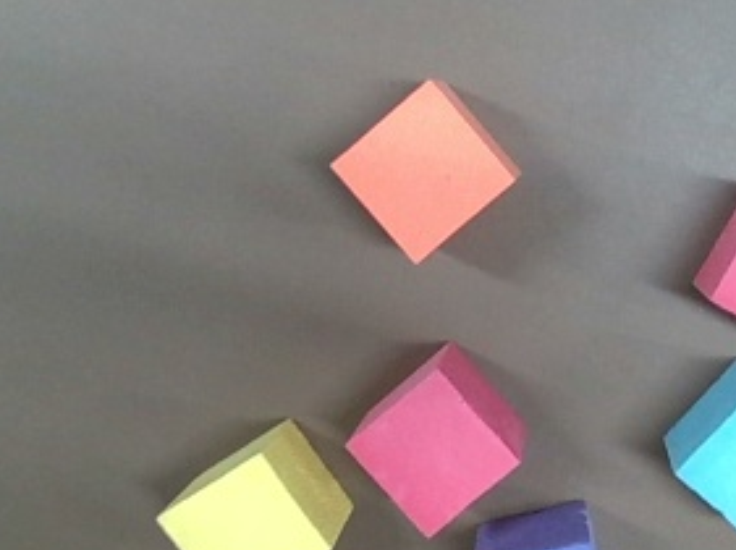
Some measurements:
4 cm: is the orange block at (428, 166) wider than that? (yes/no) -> yes
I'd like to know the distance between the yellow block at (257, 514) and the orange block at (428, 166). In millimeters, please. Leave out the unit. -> 186
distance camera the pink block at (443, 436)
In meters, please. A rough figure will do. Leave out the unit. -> 0.47
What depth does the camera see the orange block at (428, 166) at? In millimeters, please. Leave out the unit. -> 446
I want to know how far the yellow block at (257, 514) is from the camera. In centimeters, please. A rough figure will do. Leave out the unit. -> 48
